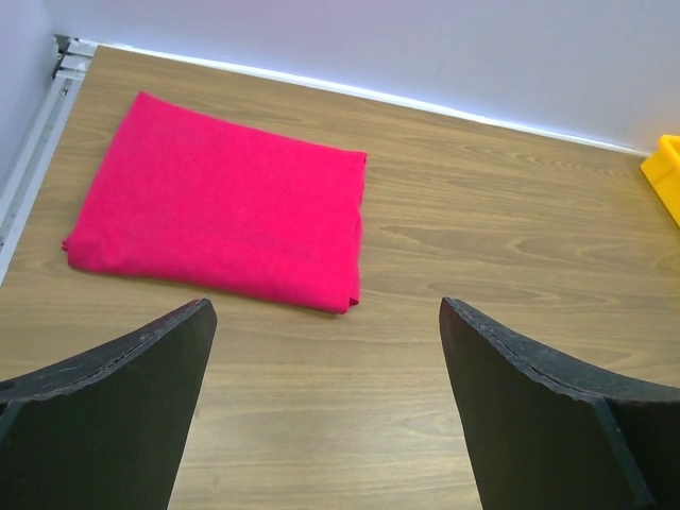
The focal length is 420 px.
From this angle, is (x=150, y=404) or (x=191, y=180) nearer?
(x=150, y=404)

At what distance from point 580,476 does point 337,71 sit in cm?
61.2

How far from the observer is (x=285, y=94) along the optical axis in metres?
0.567

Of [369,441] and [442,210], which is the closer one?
[369,441]

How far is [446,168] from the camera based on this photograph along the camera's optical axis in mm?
583

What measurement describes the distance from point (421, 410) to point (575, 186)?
1.517 ft

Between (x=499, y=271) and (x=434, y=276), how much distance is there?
0.311ft

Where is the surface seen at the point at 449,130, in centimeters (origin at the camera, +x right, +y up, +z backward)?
(16.2, 19.9, -62.9)

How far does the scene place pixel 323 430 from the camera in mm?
362

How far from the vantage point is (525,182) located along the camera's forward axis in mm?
617

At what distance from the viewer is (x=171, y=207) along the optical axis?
40.7 cm

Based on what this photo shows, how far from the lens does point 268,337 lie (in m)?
0.390

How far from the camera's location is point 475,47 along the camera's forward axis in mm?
573

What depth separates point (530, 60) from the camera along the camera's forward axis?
59.5cm

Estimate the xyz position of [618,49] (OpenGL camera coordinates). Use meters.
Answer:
(0.396, 0.304, -0.590)

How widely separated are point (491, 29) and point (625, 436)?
619 mm
